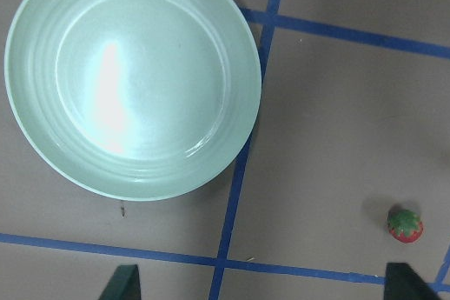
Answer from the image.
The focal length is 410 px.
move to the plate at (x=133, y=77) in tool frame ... 10 centimeters to the left, then 8 centimeters up, then 19 centimeters forward
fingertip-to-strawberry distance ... 26 centimeters
